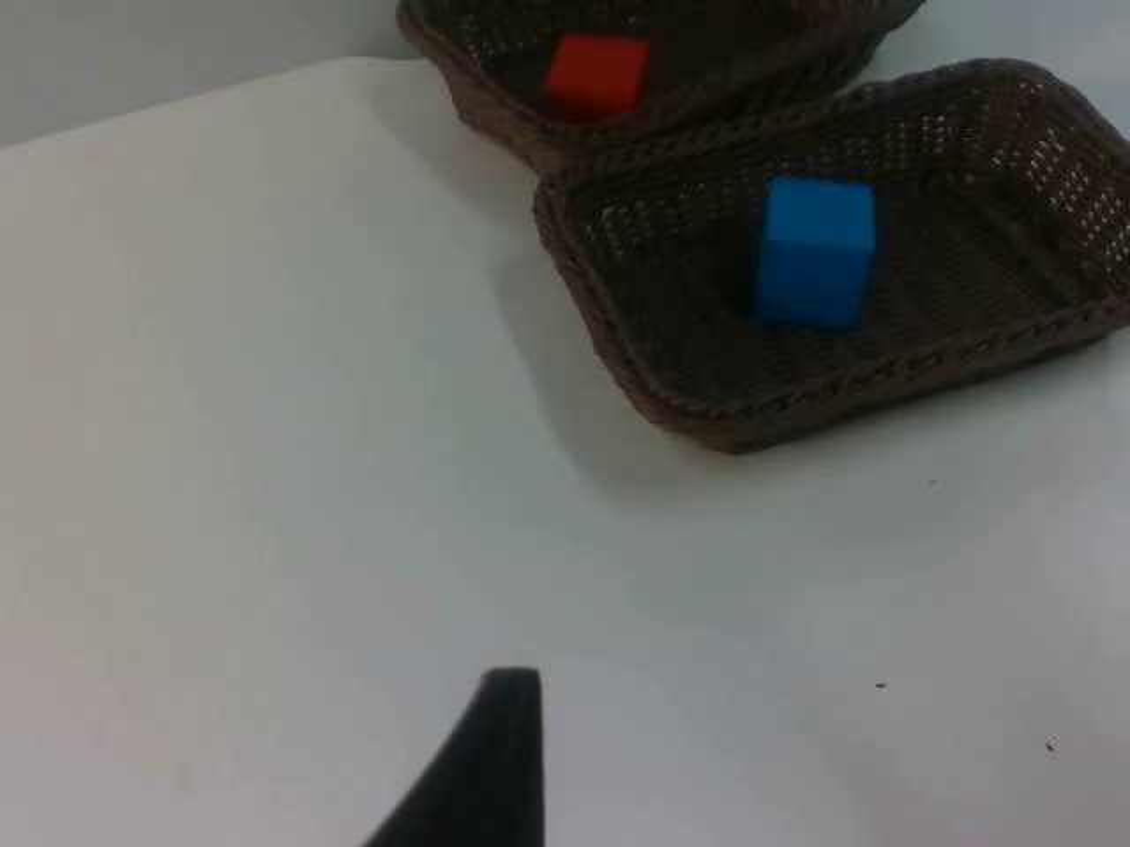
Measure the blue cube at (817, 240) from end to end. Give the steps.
Actual size ≈ 7.1 cm
Endpoints: (808, 327), (824, 180)
Size in the image = √((824 - 808)² + (327 - 180)²) = 148 px
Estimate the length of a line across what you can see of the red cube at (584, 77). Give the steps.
Actual size ≈ 5.2 cm
Endpoints: (548, 74), (643, 84)
Size in the image = √((643 - 548)² + (84 - 74)²) = 96 px
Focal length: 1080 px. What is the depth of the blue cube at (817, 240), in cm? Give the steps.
Depth = focal length · actual size / size in the image = 1080 · 7.1 / 148 = 51.8 cm
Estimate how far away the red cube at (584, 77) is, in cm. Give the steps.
Depth = focal length · actual size / size in the image = 1080 · 5.2 / 96 = 58.5 cm
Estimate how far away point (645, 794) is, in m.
0.41
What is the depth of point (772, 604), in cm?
45.5
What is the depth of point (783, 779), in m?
0.41
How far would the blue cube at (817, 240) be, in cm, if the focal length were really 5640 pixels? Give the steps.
Depth = focal length · actual size / size in the image = 5640 · 7.1 / 148 = 270.6 cm
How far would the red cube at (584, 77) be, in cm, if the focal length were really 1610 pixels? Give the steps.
Depth = focal length · actual size / size in the image = 1610 · 5.2 / 96 = 87.2 cm
